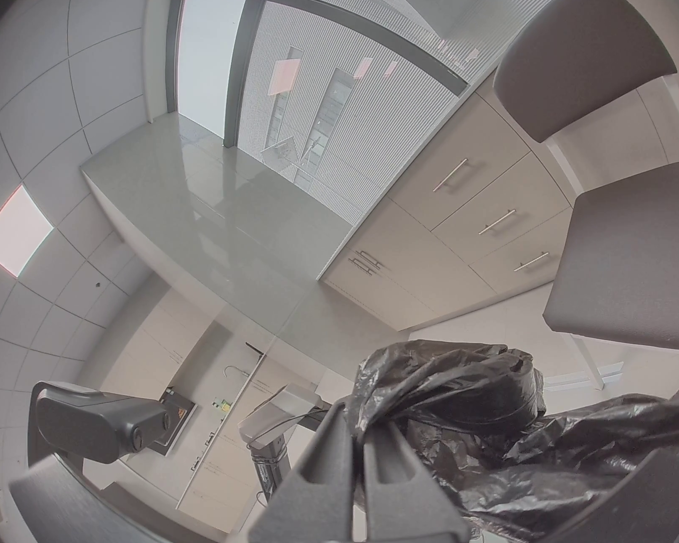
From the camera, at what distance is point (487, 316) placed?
0.942m

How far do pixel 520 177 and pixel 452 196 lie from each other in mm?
224

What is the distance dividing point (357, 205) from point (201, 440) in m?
3.171

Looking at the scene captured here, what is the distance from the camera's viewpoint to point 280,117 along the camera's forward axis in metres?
1.261

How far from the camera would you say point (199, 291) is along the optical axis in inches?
51.00

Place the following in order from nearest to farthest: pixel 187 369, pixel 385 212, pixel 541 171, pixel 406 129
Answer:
pixel 541 171 → pixel 385 212 → pixel 406 129 → pixel 187 369

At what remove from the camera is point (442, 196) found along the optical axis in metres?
0.664

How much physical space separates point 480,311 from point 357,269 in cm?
71.0

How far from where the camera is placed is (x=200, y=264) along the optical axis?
1.160 meters

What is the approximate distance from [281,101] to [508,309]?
5.715ft

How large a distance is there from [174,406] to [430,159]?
3402 mm

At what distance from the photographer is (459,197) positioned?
0.635 metres

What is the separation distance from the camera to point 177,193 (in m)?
1.275

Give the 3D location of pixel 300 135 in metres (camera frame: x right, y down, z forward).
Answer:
(-0.263, -0.893, 1.308)

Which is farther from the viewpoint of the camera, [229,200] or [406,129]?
[229,200]

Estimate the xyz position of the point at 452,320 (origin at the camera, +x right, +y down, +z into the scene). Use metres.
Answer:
(0.677, 0.286, 1.182)

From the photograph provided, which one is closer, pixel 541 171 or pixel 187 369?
pixel 541 171

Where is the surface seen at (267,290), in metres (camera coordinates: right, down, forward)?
(-0.429, 0.107, 1.258)

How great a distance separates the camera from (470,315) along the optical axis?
105.9 centimetres

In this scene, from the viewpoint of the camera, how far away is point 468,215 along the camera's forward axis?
660 mm

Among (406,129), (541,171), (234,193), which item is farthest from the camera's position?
(234,193)

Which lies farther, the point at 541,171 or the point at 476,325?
the point at 476,325

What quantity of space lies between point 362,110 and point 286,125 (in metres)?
0.569
